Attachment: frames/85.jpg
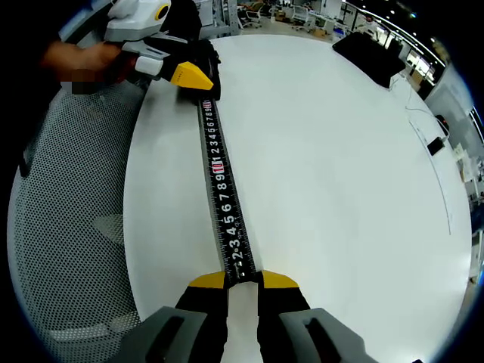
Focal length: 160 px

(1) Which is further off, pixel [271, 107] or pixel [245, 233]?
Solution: Pixel [271, 107]
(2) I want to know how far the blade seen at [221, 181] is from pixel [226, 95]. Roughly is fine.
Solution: Approx. 14 cm
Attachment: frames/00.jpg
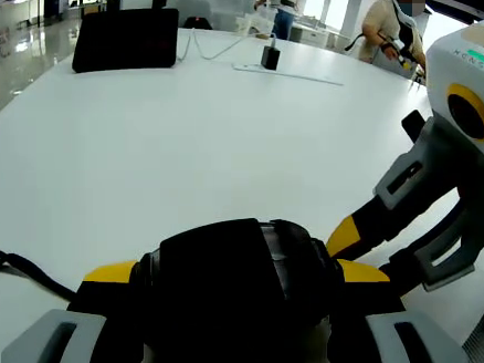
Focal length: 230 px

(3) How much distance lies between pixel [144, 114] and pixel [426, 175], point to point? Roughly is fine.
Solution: Approx. 31 cm
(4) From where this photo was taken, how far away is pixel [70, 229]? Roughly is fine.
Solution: Approx. 15 cm
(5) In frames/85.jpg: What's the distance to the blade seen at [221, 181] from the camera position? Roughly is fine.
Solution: Approx. 13 cm
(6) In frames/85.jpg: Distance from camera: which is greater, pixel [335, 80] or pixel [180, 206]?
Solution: Pixel [335, 80]
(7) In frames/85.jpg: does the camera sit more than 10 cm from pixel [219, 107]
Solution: Yes
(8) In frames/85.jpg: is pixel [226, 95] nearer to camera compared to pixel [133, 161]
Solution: No
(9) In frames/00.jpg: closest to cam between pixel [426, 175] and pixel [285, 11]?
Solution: Pixel [426, 175]
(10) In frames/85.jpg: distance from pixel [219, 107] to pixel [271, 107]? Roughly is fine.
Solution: Approx. 7 cm
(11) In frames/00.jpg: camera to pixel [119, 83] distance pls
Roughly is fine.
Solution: Approx. 35 cm
